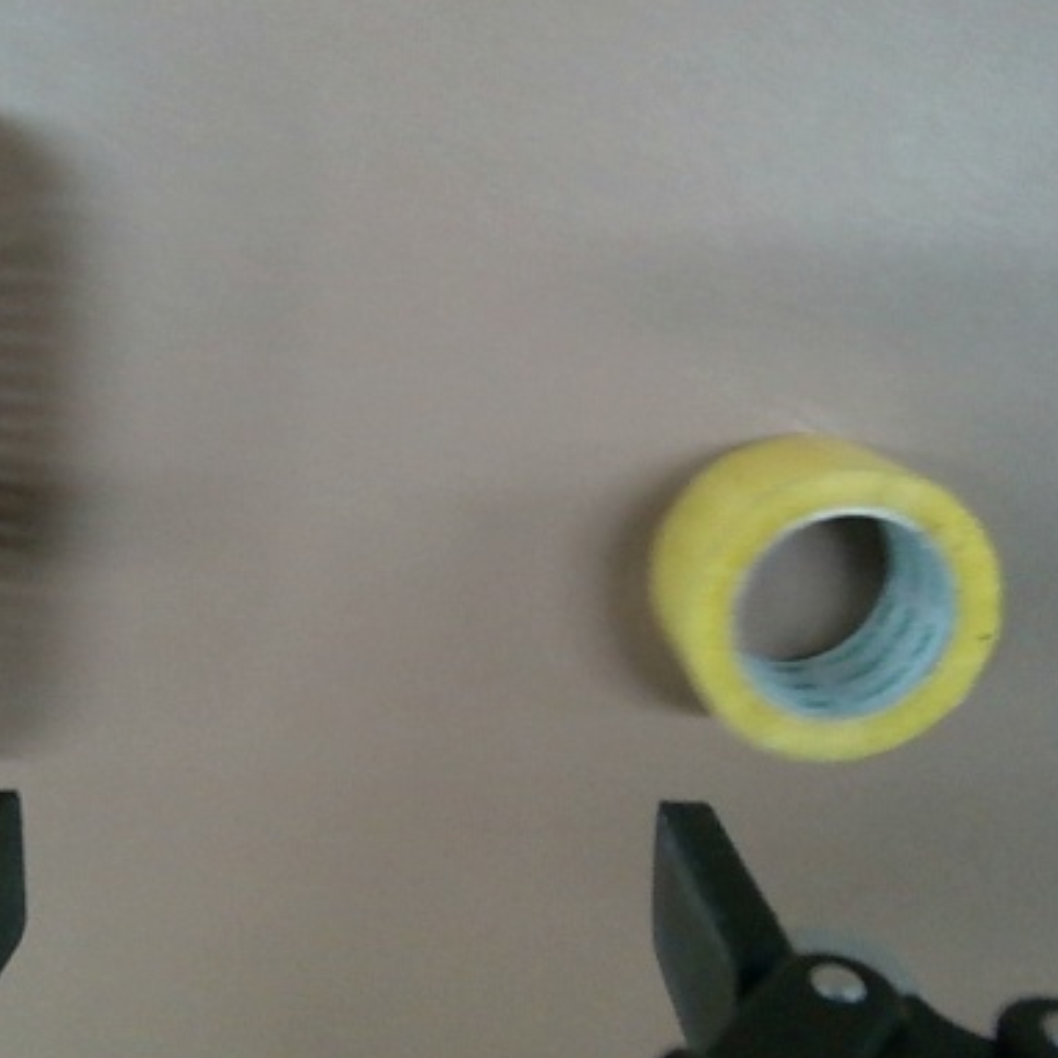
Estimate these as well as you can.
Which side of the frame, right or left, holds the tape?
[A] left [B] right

B

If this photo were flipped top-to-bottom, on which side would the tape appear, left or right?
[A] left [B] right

B

